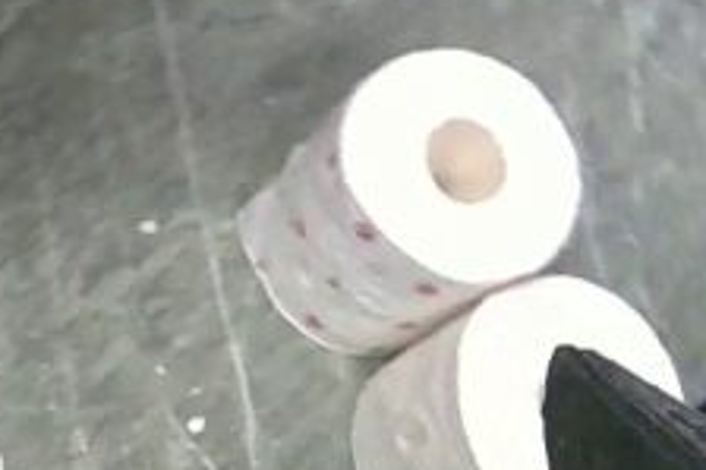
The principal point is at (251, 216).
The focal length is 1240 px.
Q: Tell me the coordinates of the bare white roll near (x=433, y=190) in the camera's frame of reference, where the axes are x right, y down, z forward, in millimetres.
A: (73, -10, 498)
